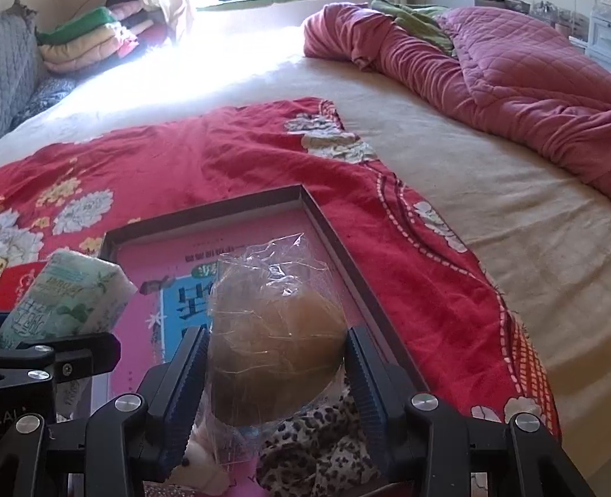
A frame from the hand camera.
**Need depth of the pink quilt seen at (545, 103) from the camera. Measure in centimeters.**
47.5cm

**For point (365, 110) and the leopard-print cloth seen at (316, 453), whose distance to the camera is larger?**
point (365, 110)

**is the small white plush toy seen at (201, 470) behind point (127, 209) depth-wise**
nope

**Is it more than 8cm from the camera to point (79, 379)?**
yep

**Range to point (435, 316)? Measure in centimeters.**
27.3cm

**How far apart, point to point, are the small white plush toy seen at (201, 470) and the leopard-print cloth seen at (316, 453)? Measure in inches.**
2.6in

